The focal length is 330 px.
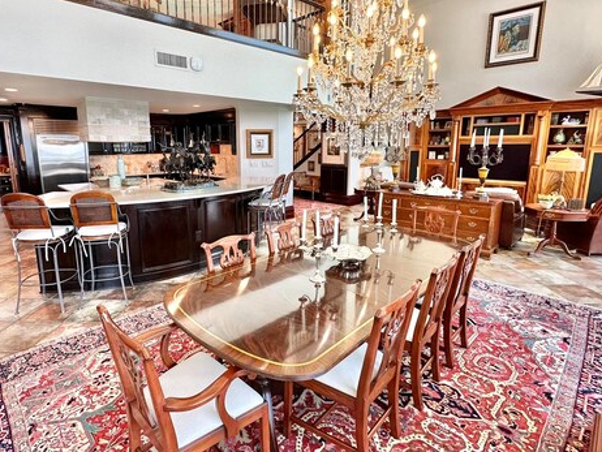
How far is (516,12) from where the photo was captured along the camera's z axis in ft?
23.8

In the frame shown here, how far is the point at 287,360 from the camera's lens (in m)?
1.39

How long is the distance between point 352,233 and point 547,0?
7375 millimetres

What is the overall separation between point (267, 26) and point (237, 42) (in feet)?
5.80

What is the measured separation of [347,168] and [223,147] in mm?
3507

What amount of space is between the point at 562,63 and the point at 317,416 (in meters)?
8.24

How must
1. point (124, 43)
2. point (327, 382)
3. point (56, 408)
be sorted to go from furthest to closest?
point (124, 43) > point (56, 408) > point (327, 382)

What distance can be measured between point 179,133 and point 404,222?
6.67m

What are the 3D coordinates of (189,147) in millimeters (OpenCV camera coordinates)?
(-1632, -1146, 4678)

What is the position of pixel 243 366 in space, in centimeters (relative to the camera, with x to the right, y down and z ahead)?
(-23, 55, 134)

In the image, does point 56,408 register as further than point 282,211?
No

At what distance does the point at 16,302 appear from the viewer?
3.38m

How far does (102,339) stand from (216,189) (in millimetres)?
2479

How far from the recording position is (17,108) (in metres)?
6.72

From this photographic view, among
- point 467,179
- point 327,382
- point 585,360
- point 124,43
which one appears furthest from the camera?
point 467,179

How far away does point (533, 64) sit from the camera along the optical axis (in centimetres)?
718

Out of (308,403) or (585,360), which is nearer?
(308,403)

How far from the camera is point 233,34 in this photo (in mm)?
4795

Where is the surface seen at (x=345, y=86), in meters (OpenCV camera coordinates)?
(0.38, -1.22, 2.88)

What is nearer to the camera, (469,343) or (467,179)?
(469,343)

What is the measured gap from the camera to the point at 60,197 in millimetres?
3852

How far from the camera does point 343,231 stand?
11.3 ft

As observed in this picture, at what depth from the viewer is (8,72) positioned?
3.00 m
